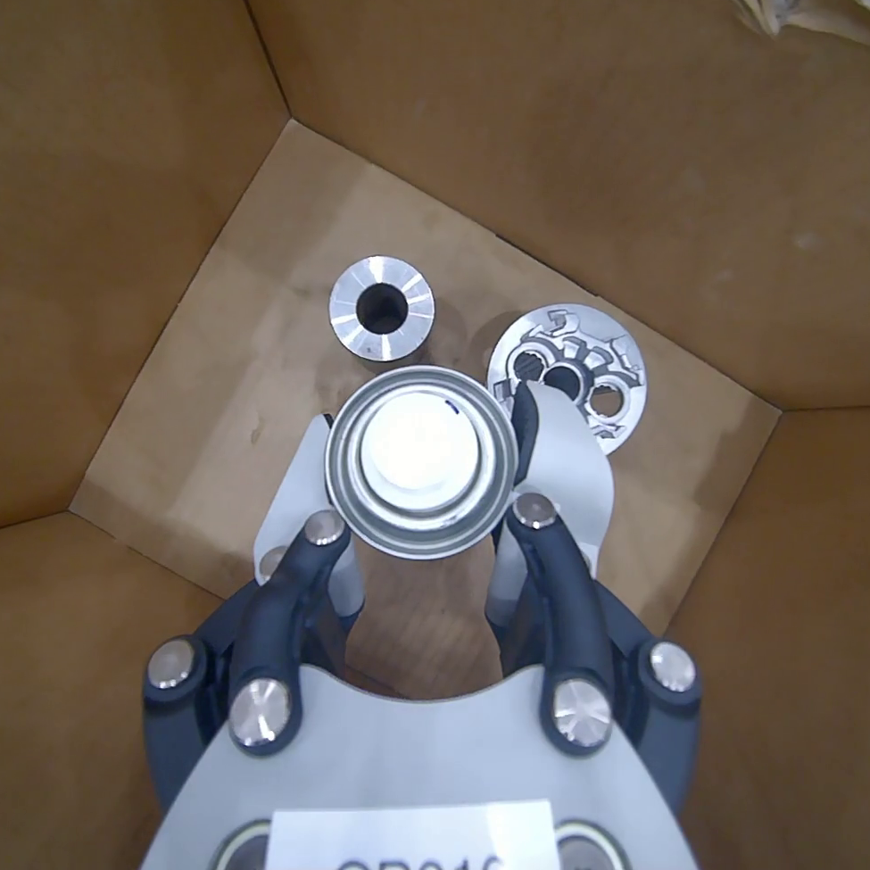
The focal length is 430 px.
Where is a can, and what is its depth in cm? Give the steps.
Pixel: (421, 497)
Edges: (399, 556), (441, 368)
Span in the image = sqrt((441 - 399)^2 + (556 - 368)^2) = 193 px
Real span ≈ 4.0 cm
Distance = focal length * real span / span in the image = 430 * 4.0 / 193 = 8.9 cm
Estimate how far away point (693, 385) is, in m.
0.218
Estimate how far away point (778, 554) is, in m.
0.183
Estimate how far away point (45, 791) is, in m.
0.097
